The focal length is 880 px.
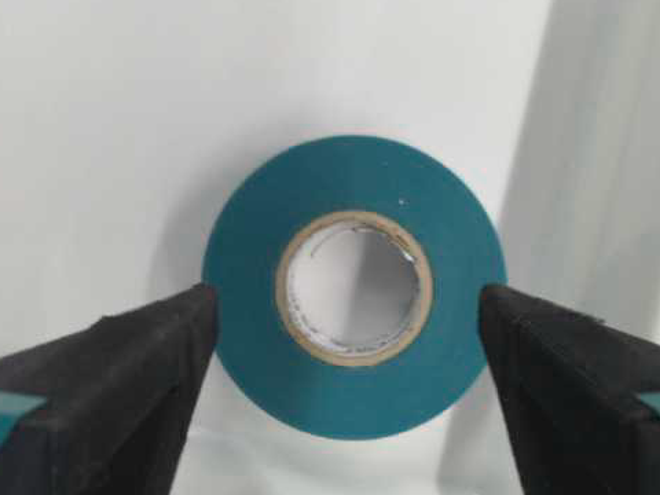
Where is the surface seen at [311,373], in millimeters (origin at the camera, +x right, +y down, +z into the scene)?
(-4, 29, 204)

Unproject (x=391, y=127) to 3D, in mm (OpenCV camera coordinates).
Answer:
(16, -31, 225)

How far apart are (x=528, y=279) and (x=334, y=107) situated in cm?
6.6

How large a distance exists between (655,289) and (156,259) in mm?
121

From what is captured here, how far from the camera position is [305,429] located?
0.667ft

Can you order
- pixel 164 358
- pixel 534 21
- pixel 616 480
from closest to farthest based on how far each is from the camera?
pixel 616 480, pixel 164 358, pixel 534 21

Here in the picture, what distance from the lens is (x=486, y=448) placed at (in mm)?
223

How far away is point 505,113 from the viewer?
224 millimetres

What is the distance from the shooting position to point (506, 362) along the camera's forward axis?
14.4 cm

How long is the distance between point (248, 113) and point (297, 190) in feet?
0.11

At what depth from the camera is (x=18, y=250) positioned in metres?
0.23

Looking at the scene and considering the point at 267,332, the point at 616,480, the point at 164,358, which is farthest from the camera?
the point at 267,332

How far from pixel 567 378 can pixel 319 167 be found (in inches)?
4.12

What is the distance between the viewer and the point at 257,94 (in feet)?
0.74

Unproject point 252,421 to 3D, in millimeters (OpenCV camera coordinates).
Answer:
(-20, 45, 225)

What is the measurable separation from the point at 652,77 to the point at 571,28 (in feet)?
0.10

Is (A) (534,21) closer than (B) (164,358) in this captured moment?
No

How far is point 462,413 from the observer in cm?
22.3

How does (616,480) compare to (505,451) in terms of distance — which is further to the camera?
(505,451)

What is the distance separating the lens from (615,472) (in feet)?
0.32

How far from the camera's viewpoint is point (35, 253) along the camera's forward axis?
227mm

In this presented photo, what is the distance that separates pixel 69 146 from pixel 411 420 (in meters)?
0.11

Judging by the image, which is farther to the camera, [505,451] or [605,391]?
[505,451]
